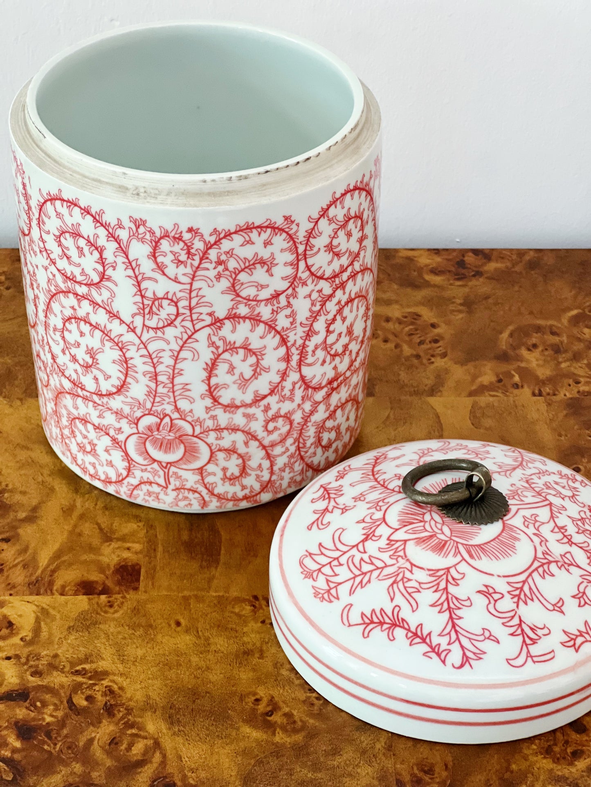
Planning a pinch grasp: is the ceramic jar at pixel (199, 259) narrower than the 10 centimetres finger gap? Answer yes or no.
no

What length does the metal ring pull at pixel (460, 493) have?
roughly 4.4 centimetres

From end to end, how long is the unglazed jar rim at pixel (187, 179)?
roughly 13.7 centimetres

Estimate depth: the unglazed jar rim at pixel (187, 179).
roughly 52.9 centimetres

